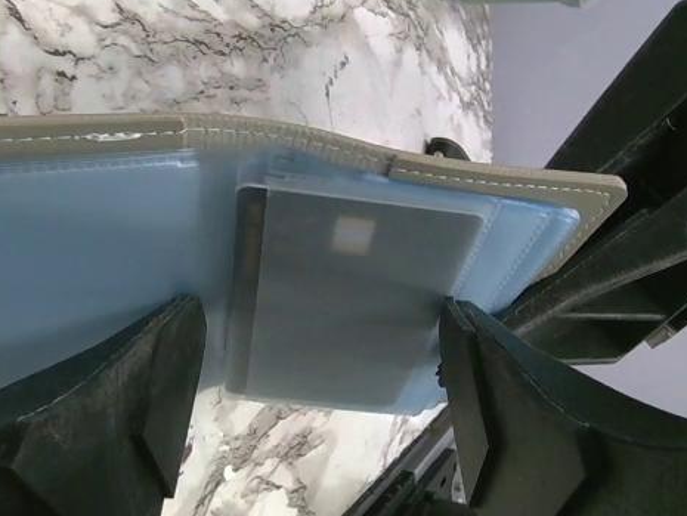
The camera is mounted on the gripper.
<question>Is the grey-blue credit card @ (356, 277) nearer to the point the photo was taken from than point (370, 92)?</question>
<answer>Yep.</answer>
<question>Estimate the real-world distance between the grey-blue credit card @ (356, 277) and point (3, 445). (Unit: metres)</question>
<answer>0.086</answer>
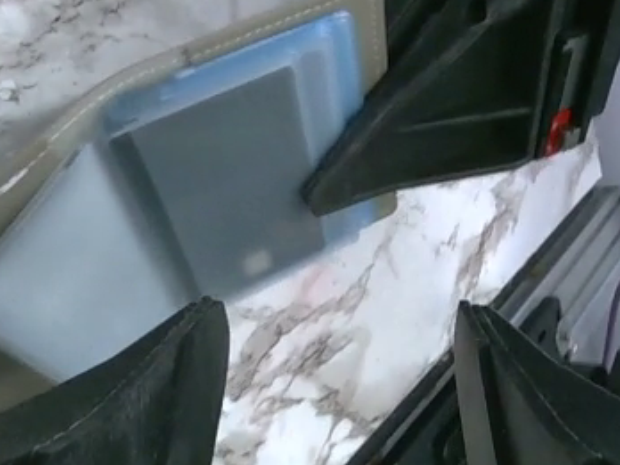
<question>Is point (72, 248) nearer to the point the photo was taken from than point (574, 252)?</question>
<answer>Yep.</answer>
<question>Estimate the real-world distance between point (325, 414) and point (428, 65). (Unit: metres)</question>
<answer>0.194</answer>
